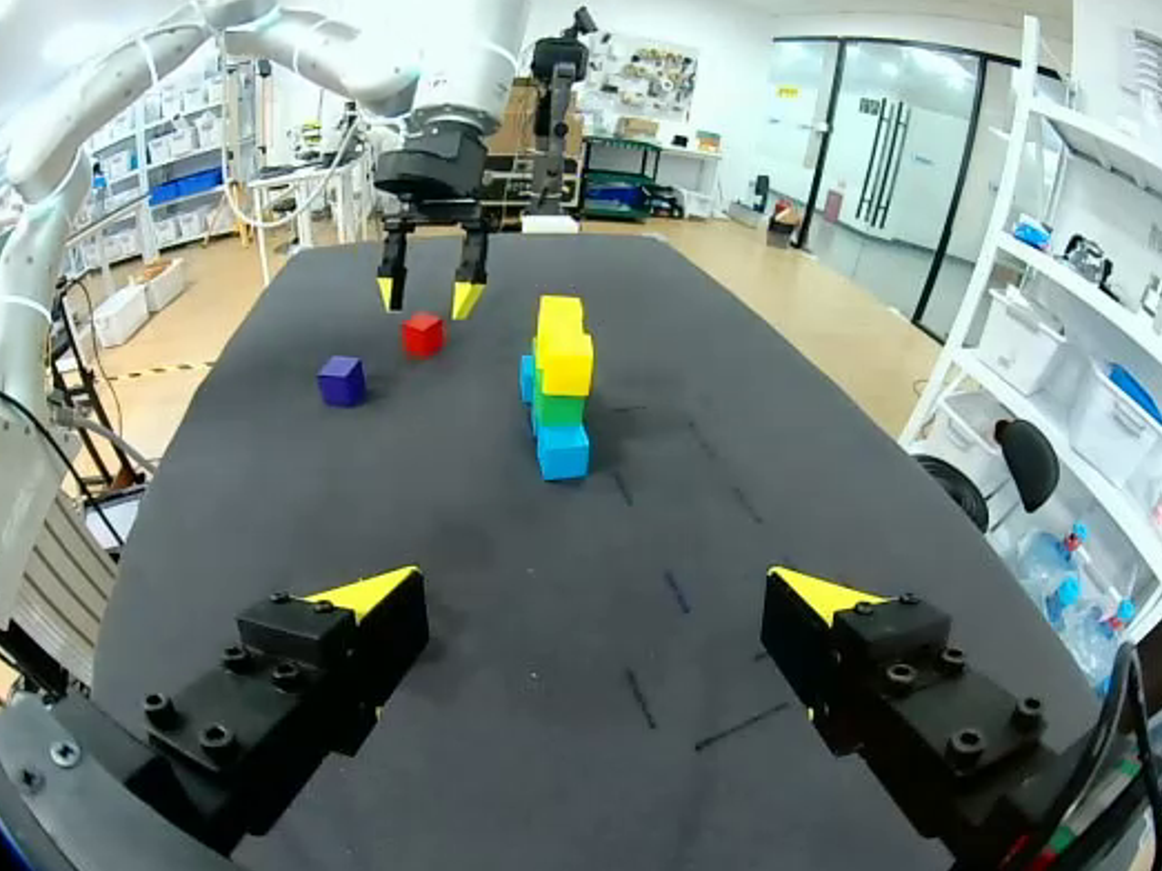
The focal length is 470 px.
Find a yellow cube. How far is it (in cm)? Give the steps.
Pixel: (565, 354)
Endpoints: (565, 332), (565, 394)
Size in the image = 394 - 332 = 62 px
Physical size ~ 4.0 cm
Depth = focal length * physical size / size in the image = 470 * 4.0 / 62 = 30.3 cm
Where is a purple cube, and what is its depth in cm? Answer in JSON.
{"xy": [343, 376], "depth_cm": 33.7}
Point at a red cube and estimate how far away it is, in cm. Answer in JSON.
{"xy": [423, 332], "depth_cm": 41.3}
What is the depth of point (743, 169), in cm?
442.6
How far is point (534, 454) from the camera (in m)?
0.340
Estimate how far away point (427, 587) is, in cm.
23.7
